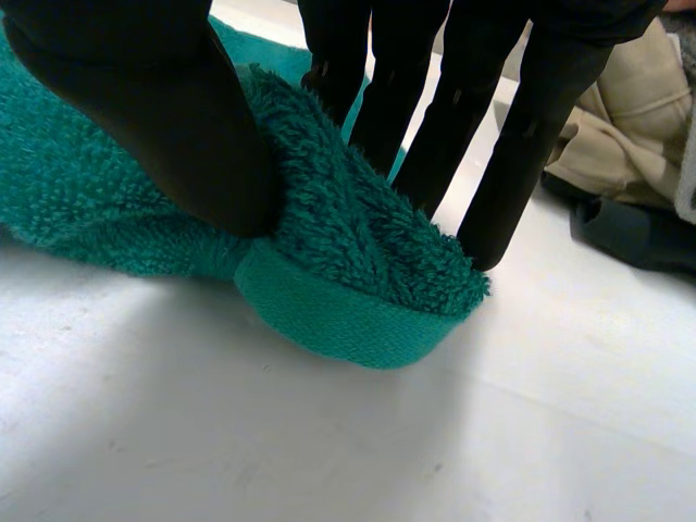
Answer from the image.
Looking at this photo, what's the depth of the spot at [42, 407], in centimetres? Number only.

10.3

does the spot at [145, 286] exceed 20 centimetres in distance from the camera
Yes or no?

No

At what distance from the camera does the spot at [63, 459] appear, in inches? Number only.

3.9

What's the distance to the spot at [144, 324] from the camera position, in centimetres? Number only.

12.3

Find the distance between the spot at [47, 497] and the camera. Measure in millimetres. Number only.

93

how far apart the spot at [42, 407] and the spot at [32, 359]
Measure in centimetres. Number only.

1.4

